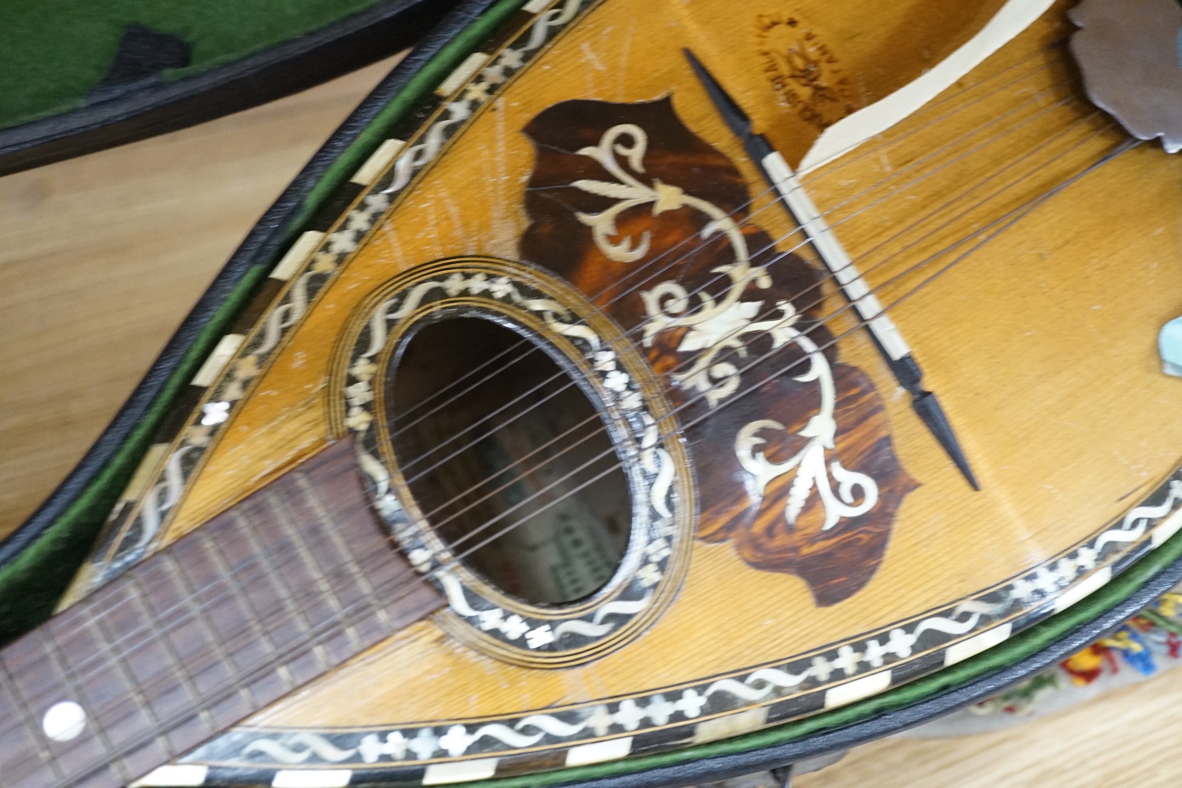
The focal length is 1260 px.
How far away does the tortoiseshell pickguard sit from the point where this was shot? Roughly is fine.
Answer: 0.25 metres
I'd like the distance from the camera to the mandolin soundhole. Roughly is fine.
Answer: 0.31 metres
How far off is the surface at (812, 314) from whoever took this picture? Roughly is fine.
Answer: 0.26 metres
What's the 3D distance the tortoiseshell pickguard at (677, 354) to the mandolin soundhole at (509, 461)? Roughly is fine.
Answer: 0.07 metres
What's farther from the viewpoint: the surface at (413, 548) or the surface at (358, 33)?
Answer: The surface at (358, 33)
Is the surface at (535, 441) more than 0.1 metres from where the picture was taken? True or false?
Answer: True
Calculate the distance from the surface at (535, 441) to the surface at (812, 314). Roughly is fine.
Answer: 0.09 metres
